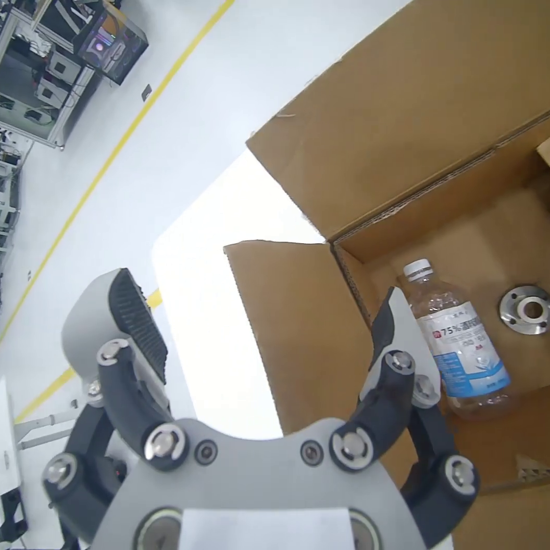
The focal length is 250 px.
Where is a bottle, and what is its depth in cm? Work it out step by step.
Pixel: (475, 378)
Edges: (427, 259), (490, 418)
Apparent size = √((490 - 427)² + (418 - 259)²) = 171 px
Real size ≈ 18.2 cm
Depth = focal length × real size / apparent size = 250 × 18.2 / 171 = 26.6 cm
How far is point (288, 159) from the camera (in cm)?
19.4
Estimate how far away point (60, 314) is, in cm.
238.5
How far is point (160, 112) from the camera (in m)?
1.78
